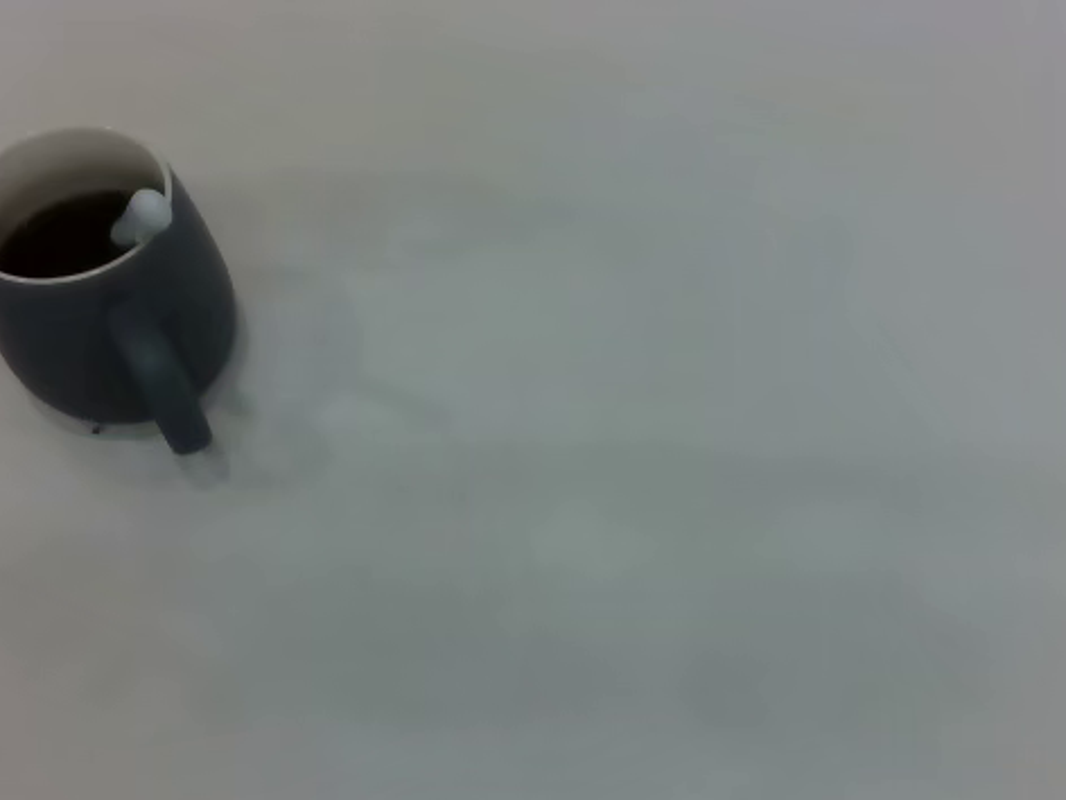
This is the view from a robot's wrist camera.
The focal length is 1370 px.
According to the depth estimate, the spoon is 19.9 in from the camera.
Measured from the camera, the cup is 19.6 in away.
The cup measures 3.6 in across.
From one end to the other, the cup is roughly 5.3 in.
